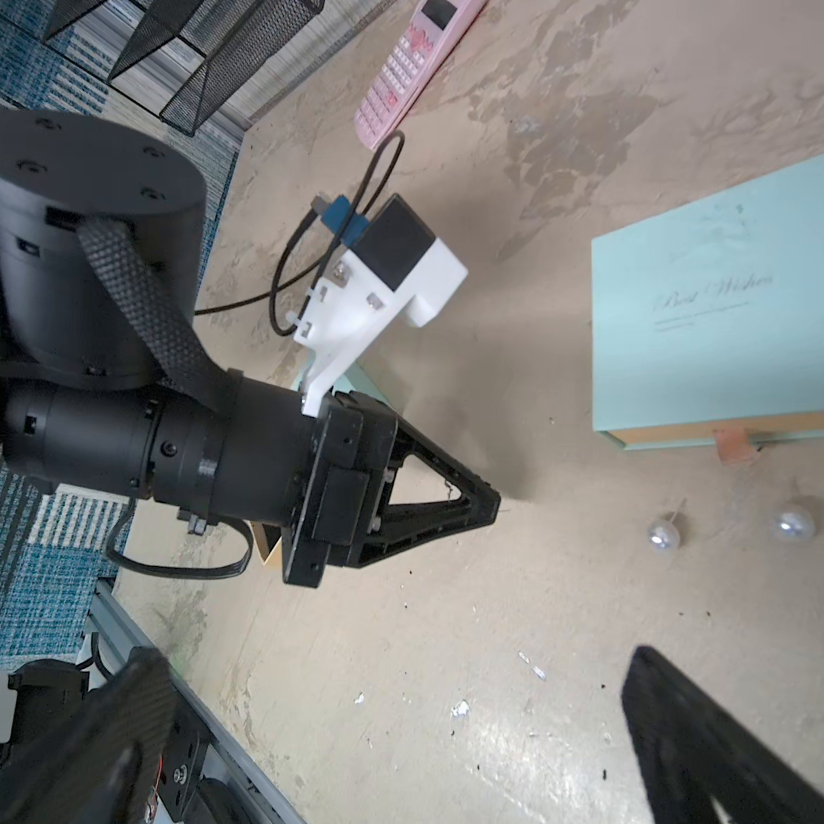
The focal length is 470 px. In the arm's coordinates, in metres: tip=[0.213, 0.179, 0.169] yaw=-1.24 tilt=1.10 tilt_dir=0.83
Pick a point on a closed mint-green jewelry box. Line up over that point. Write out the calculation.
Closed mint-green jewelry box: at (738, 310)
Spot straight below the gripper: (650, 661)
Offset right in the image ≈ 0.068 m
Offset up in the image ≈ 0.117 m
Image right, in the arm's axes = (cos(yaw), sin(yaw)) = (cos(-1.24), sin(-1.24)) = (0.325, -0.946)
Image up, in the arm's axes = (-sin(yaw), cos(yaw)) = (0.946, 0.325)
Move = offset right × image right + offset up × image up = 0.068 × (0.325, -0.946) + 0.117 × (0.946, 0.325) = (0.133, -0.026) m
Goal = tip + move = (0.213, 0.179) + (0.133, -0.026) = (0.346, 0.153) m
Length of the move = √(0.133² + (-0.026)²) = 0.136 m
Already lined up (within 0.02 m)? 0.136 ≥ 0.02, so no
